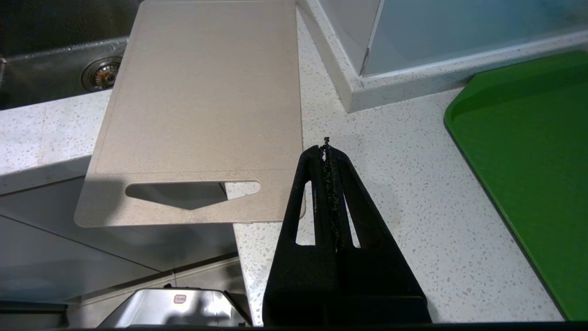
**Question:** Would you say the point at x=45, y=313 or the point at x=435, y=203 is farther from the camera?
**Answer:** the point at x=45, y=313

**Question:** What depth does the camera see the point at x=521, y=43 at?
**Answer:** approx. 38.3 cm

**Question:** how far away is the point at x=563, y=72 from the camera in this shot
**Answer:** approx. 39.4 cm

